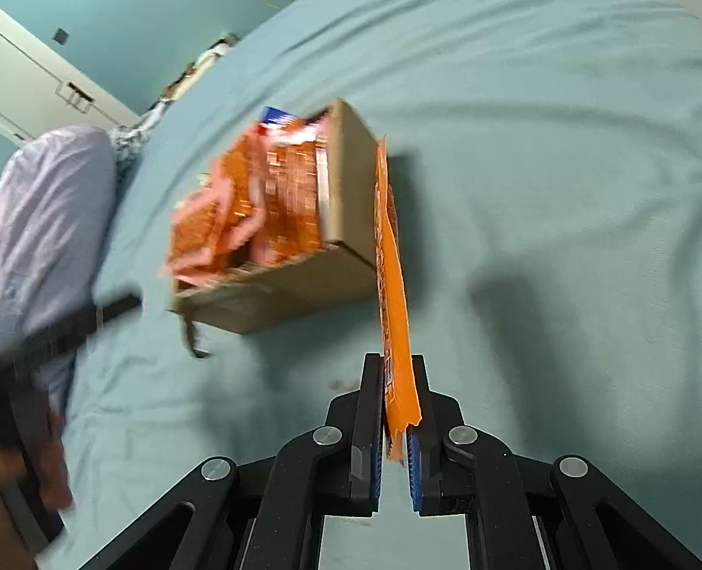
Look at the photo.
[INFO] depth reading for the spot at pixel (126, 357) (mm): 475
[INFO] depth excess of the spot at pixel (286, 78) over the spot at pixel (503, 425) (mm): 316
[INFO] distance to the spot at pixel (135, 39) minus distance to the spot at pixel (432, 315) (mm): 1141
